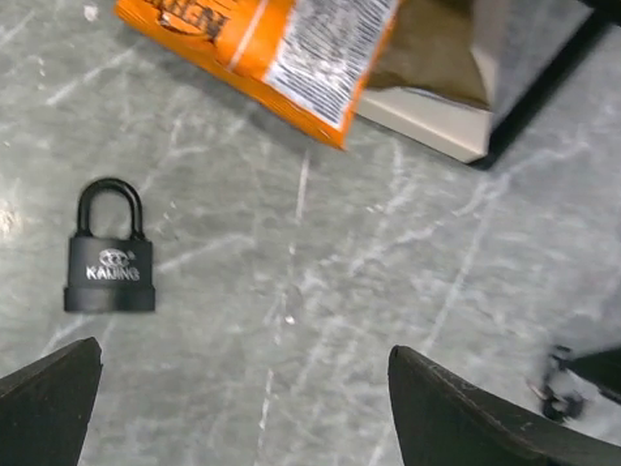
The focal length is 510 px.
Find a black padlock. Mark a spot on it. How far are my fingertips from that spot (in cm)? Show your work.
Where the fingertips would meet: pixel (242, 353), depth ≈ 14.9 cm
Black padlock: pixel (110, 269), depth ≈ 32.0 cm
Forward = object depth - fingertip depth = 32.0 - 14.9 = 17.1 cm
Right of the fingertips ≈ -9.0 cm
Down from the fingertips ≈ -3.2 cm
Distance = √(forward² + right² + down²) = √(17.1² + (-9.0)² + (-3.2)²) = 19.6 cm
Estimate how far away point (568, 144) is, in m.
0.561
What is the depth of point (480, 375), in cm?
51.0
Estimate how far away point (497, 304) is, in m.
0.517
